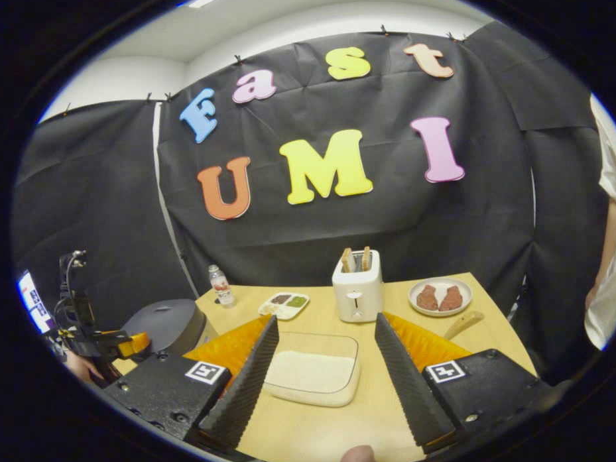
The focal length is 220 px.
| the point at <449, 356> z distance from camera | 6.7 centimeters |
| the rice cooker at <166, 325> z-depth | 35.7 centimeters |
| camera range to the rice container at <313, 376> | 35.1 centimeters |
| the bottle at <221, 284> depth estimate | 71.6 centimeters |
